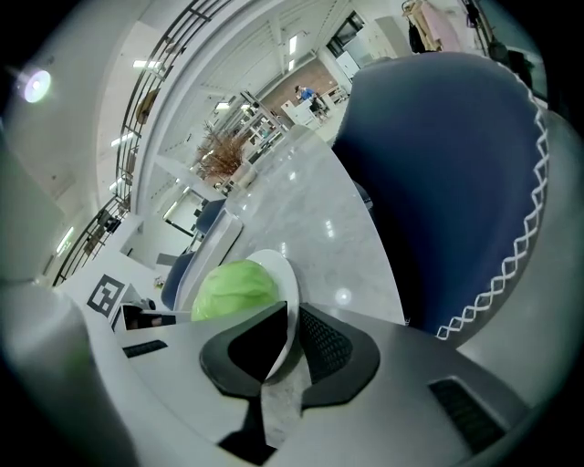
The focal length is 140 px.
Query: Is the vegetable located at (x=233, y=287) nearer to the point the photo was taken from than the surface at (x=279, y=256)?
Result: yes
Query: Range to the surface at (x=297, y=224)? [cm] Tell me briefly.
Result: The surface at (x=297, y=224) is at a depth of 17.7 cm.
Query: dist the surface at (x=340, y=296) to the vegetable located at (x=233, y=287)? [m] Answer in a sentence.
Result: The vector from the surface at (x=340, y=296) to the vegetable located at (x=233, y=287) has a length of 0.085 m.
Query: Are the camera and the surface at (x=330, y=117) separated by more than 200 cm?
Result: yes
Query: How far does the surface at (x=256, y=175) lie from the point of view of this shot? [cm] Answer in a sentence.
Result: The surface at (x=256, y=175) has a depth from the camera of 54.3 cm.
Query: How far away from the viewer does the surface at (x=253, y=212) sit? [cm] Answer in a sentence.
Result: Along the camera's viewing axis, the surface at (x=253, y=212) is 31.6 cm out.
